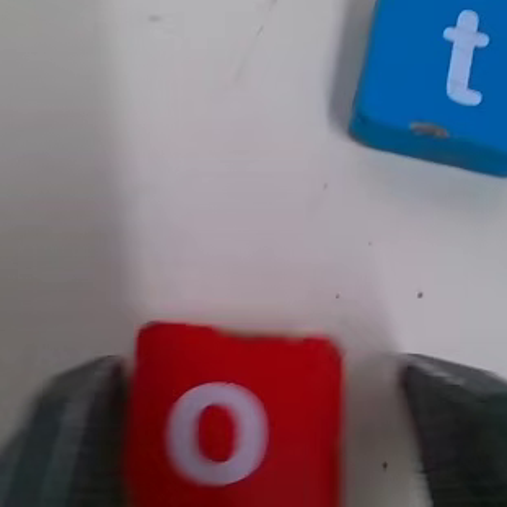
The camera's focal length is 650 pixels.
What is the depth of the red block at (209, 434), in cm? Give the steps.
Actual span ≈ 3.2 cm
Opposite edges: (127, 429), (339, 442)
Apparent span = √((339 - 127)² + (442 - 429)²) = 212 px
Depth = focal length × actual span / apparent span = 650 × 3.2 / 212 = 9.8 cm
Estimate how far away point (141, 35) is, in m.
0.123
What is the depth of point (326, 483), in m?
0.093
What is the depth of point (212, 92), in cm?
12.1
